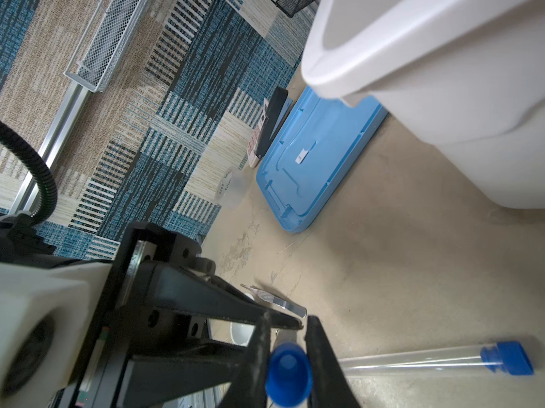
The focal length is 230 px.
- Tell me the distance from the camera to point x=139, y=373. (in millimeters) Number only.
= 110
- Let me know the depth of point x=477, y=230. (in millimeters) Number only.
= 163
- Taking depth into account, what's the distance between point x=401, y=285 and point x=388, y=51? (in millimeters) Number only.
= 191
- Between point x=401, y=285 and point x=388, y=51, what's closest to the camera?
= point x=388, y=51
- distance camera point x=335, y=136
(in millimeters) Number only.
= 345
- What is the distance between the camera and point x=65, y=49? (in millimeters) Number only.
= 528
